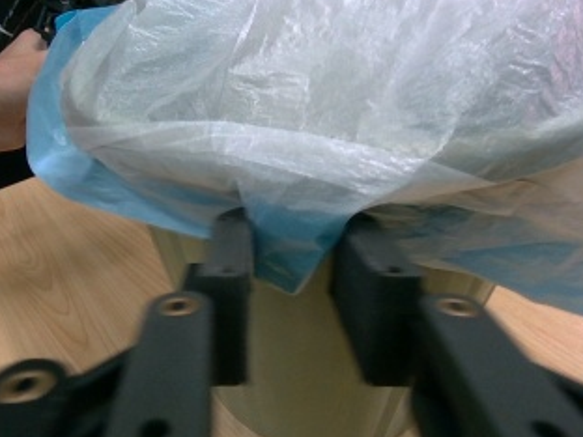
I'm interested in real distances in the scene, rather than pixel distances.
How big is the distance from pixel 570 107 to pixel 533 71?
0.011 m

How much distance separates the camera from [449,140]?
9.1cm

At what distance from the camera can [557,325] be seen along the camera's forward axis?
299mm

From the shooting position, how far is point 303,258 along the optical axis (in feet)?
0.316

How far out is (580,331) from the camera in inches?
11.61

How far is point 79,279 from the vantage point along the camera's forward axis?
33.9 centimetres

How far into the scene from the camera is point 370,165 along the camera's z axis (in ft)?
0.294

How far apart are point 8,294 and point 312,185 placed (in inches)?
13.75

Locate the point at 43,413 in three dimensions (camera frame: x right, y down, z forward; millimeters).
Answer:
(-33, 26, 51)

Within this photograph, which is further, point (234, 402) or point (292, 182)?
point (234, 402)

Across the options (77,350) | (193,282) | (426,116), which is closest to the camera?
(193,282)

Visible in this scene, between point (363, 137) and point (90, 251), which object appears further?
point (90, 251)

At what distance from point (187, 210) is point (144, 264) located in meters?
0.260

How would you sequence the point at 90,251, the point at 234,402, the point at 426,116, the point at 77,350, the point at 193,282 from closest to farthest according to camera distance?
the point at 193,282
the point at 426,116
the point at 234,402
the point at 77,350
the point at 90,251

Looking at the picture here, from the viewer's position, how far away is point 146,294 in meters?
0.325

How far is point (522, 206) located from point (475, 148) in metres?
0.021

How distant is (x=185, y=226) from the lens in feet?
0.404

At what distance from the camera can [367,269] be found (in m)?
0.078

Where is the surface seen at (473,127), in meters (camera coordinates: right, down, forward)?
(0.040, -0.020, 0.092)

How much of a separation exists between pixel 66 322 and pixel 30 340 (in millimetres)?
27

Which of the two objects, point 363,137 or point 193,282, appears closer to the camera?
point 193,282

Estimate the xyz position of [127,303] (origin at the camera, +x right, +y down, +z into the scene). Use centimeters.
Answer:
(-13.2, 6.8, 31.6)

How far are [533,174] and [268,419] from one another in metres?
0.170
